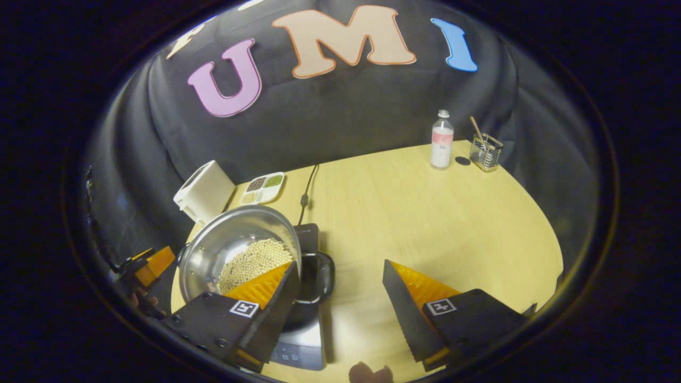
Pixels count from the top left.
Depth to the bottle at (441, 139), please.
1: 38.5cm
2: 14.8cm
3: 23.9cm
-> 1: 38.5cm
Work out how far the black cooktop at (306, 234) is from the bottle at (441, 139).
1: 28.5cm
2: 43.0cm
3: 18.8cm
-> 2: 43.0cm
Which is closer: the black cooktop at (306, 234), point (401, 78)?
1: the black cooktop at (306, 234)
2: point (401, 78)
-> 1: the black cooktop at (306, 234)
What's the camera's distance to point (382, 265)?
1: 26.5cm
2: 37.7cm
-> 1: 26.5cm
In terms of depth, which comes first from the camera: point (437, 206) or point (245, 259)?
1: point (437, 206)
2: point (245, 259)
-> 2: point (245, 259)
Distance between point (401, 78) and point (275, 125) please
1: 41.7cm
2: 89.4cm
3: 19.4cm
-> 1: 41.7cm
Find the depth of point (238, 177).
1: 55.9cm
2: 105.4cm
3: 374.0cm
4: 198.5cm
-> 1: 55.9cm
